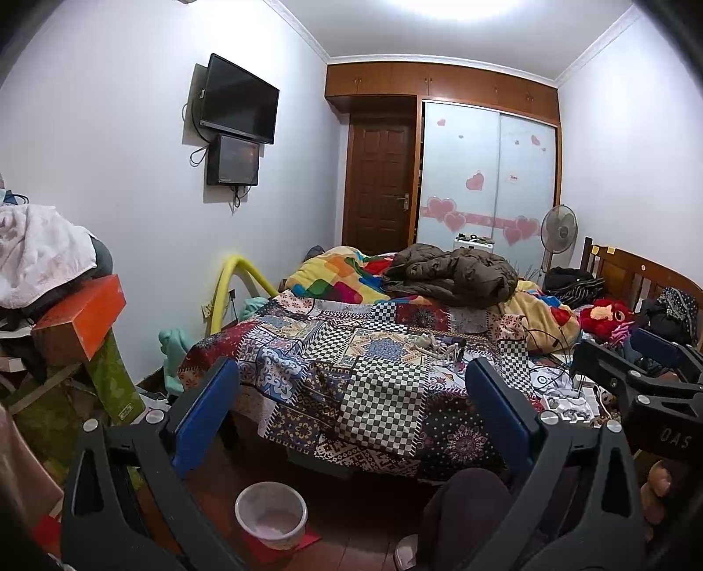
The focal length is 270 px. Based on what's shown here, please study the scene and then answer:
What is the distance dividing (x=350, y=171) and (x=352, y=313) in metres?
2.621

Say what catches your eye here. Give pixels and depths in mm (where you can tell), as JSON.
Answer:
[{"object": "patchwork bedspread", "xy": [352, 365], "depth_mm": 692}, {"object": "small white waste bin", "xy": [272, 514]}, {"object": "orange box", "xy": [79, 316]}]

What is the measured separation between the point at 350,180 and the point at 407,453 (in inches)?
125.94

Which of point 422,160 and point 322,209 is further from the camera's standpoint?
point 322,209

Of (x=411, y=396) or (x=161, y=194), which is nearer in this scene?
(x=411, y=396)

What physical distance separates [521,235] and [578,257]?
0.704 metres

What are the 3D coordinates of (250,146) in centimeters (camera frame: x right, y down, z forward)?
(-62.4, -84.1, 143.2)

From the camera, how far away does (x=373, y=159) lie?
308.7cm

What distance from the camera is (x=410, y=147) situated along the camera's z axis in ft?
9.541

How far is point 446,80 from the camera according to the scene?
6.669 feet

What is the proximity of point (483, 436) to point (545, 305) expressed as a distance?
0.731 metres

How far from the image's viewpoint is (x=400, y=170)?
119.47 inches

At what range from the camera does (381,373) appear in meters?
0.661

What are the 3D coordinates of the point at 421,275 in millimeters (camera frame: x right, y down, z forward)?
(282, -31, 1068)

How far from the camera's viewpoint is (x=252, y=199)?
66.71 inches

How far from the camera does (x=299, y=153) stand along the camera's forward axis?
2191 millimetres

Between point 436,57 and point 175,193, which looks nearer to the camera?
point 175,193

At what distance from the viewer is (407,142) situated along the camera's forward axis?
2.905m
